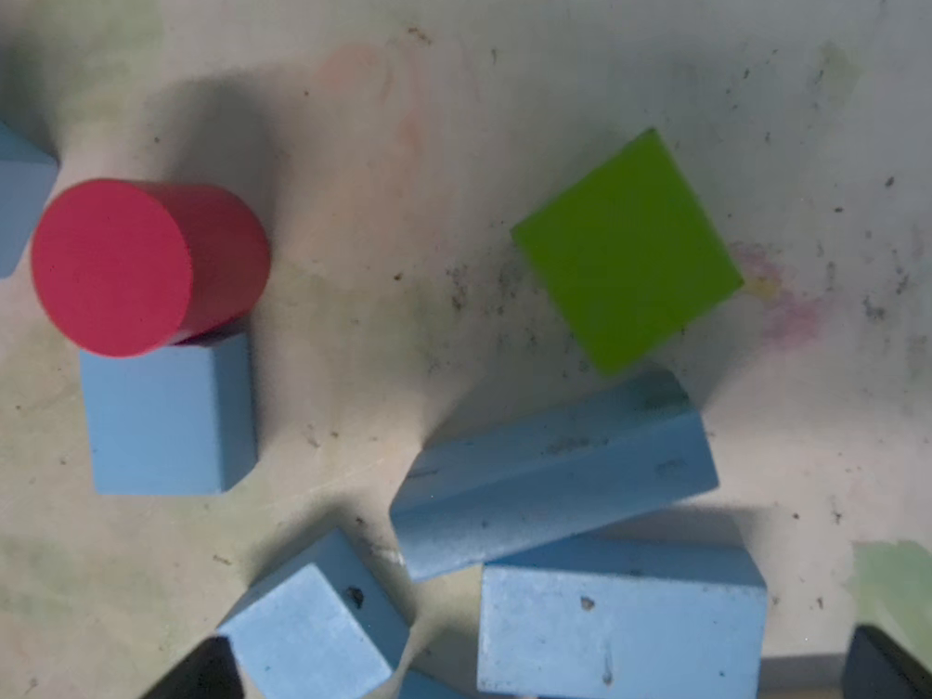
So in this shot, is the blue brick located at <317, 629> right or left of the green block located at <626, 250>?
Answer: left
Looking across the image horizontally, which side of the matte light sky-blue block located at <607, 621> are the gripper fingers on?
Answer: left
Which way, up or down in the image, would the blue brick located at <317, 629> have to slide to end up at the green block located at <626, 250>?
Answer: up
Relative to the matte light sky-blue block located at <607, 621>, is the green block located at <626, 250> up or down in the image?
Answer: up
